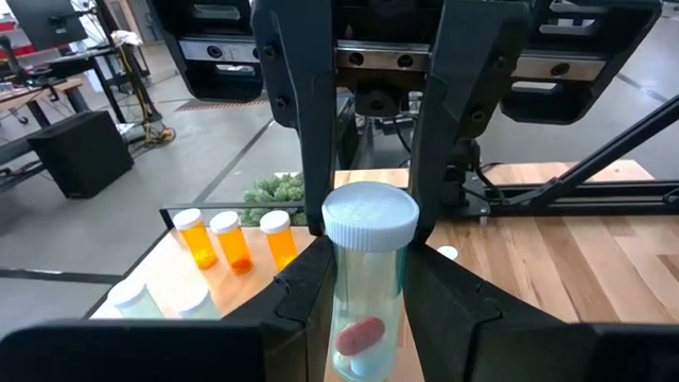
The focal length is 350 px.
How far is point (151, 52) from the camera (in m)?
5.37
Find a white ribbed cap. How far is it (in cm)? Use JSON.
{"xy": [371, 211], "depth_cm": 9.9}
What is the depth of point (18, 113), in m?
3.28
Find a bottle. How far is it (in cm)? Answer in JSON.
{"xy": [225, 223], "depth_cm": 32.1}
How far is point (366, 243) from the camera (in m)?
0.09
